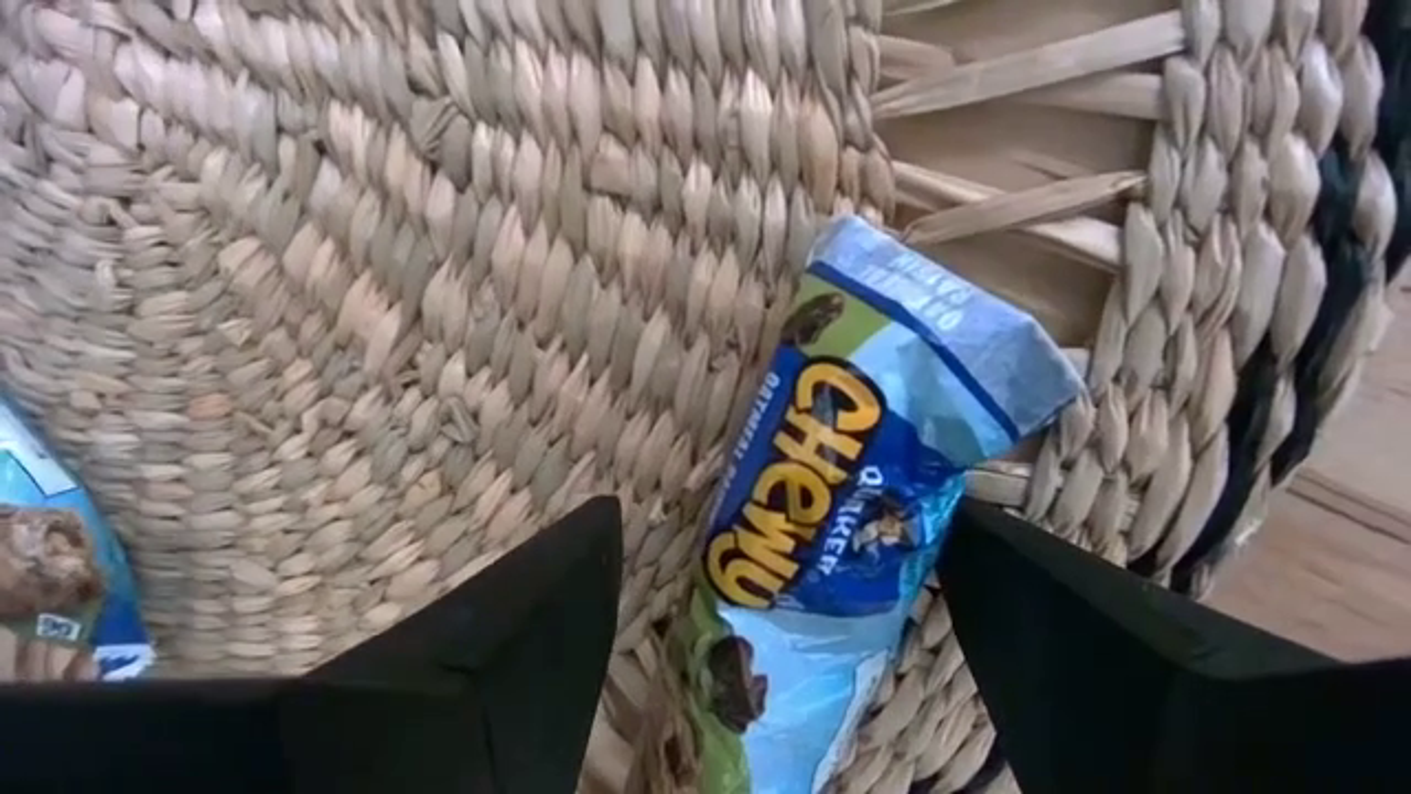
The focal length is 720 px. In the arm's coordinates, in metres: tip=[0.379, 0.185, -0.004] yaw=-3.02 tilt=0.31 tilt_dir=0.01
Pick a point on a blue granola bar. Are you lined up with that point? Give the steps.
Blue granola bar: at (849, 519)
Going straight down, the gripper lands at: (778, 522)
Error right in the picture ≈ 0.011 m
Error up in the picture ≈ 0.009 m
Picture right, in the arm's axes = (cos(yaw), sin(yaw)) = (cos(-3.02), sin(-3.02)) = (-0.993, -0.121)
Picture up, in the arm's axes = (-sin(yaw), cos(yaw)) = (0.121, -0.993)
Move = error right × picture right + error up × picture up = 0.011 × (-0.993, -0.121) + 0.009 × (0.121, -0.993) = (-0.010, -0.010) m
Target = tip + move = (0.379, 0.185) + (-0.010, -0.010) = (0.369, 0.175) m
Distance to move = √((-0.010)² + (-0.010)²) = 0.014 m
Lined up (within 0.02 m)? 0.014 < 0.02, so yes
